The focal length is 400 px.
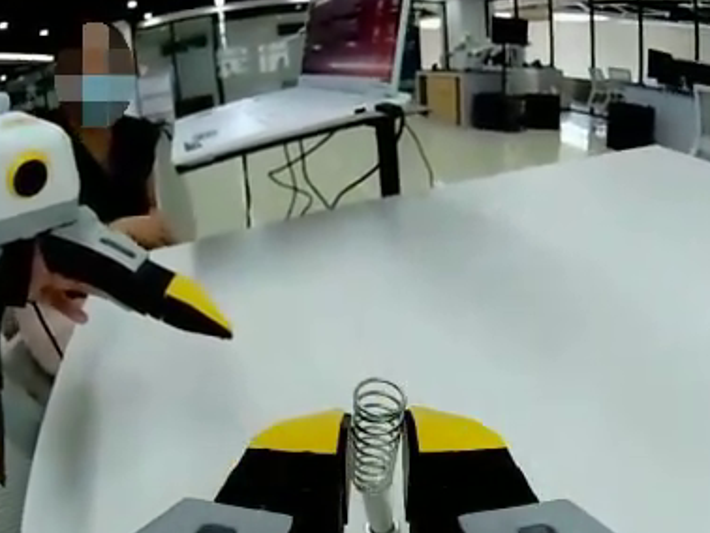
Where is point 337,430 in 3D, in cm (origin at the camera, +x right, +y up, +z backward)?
(-0.5, -4.3, -9.7)

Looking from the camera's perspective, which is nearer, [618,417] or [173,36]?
[618,417]

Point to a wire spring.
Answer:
[380, 432]

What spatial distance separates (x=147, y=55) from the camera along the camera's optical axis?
4655 millimetres

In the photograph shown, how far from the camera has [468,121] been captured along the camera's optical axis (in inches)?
180.78

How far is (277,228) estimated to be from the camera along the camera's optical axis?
0.523m

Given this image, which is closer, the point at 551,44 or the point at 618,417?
the point at 618,417

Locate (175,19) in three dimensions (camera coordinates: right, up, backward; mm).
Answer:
(-2655, 3538, -4552)

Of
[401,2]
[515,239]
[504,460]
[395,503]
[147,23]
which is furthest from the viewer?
[147,23]

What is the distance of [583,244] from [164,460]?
0.445 meters

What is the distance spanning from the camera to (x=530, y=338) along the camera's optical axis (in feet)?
0.919

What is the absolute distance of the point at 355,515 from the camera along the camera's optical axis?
0.577 ft

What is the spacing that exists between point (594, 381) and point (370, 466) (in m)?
0.187

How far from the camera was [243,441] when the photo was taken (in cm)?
22.3

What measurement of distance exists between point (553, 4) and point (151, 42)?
237.33 inches

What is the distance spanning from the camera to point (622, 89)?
3.697m

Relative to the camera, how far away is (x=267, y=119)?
0.426 meters

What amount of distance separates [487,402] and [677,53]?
19.124 feet
